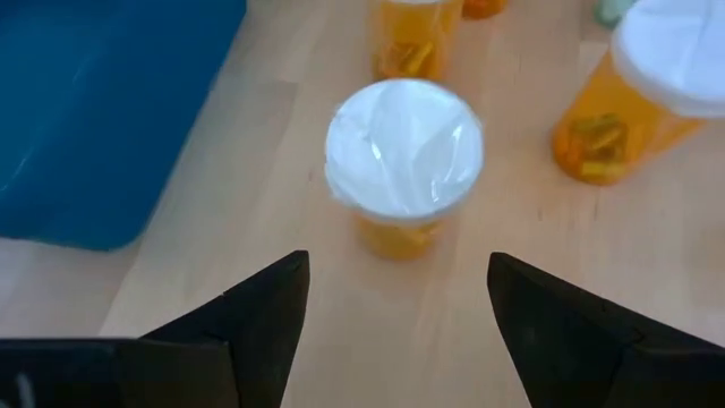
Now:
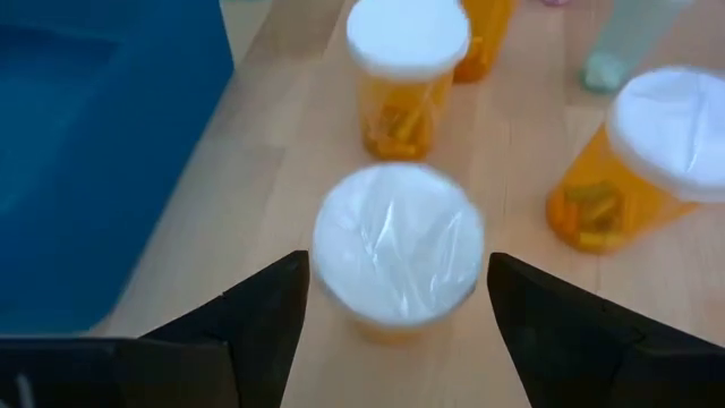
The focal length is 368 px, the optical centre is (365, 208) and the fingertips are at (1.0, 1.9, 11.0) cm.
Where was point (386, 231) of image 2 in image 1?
[392, 139]
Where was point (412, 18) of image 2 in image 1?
out of view
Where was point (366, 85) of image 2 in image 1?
[375, 7]
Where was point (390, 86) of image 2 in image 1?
[399, 7]
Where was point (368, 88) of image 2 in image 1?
[377, 10]
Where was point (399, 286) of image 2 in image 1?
[402, 186]
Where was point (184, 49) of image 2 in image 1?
out of view
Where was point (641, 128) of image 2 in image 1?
[643, 46]
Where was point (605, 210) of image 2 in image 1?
[608, 141]
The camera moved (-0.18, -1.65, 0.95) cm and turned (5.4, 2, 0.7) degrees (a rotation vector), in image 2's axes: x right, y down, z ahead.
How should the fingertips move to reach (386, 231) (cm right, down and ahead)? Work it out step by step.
In image 1: (392, 139)
Lens distortion: small
Without the rotation = (392, 139) rotated by (-5.4, -2, -0.7) degrees = (378, 174)
Shift in y = 174 - 231 = -57 px
Pixels from centre = 174 - 208 = -34 px
Depth = (focal length * move down - pixels from centre * move ahead) / shift = (368 * (-1.65) - (-34) * 0.95) / (-57) = (-607.2 - (-32.3)) / (-57) = -574.9 / (-57) = 10.1 cm
Right of the camera = (x - centre x) * depth / focal length = (386 - 365) * 10.1 / 368 = 0.6 cm
Down from the camera = (y - centre y) * depth / focal length = (231 - 208) * 10.1 / 368 = 0.6 cm
Offset = (right, down, depth) - fingertips = (0.6, 0.6, 10.1) - (1.0, 1.9, 11.0) = (-0.4, -1.3, -0.9) cm
Between the fingers? maybe
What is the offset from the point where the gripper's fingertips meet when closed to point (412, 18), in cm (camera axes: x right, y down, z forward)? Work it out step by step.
In image 1: out of view, so can't triangulate
Depth ≈ 14.0 cm
Right of the camera = (x - centre x) * depth / focal length = (412 - 365) * 14.0 / 368 = 1.8 cm
Down from the camera = (y - centre y) * depth / focal length = (18 - 208) * 14.0 / 368 = -7.2 cm
Offset = (right, down, depth) - fingertips = (1.8, -7.2, 14.0) - (1.0, 1.9, 11.0) = (0.8, -9.1, 3.0) cm
Between the fingers? no
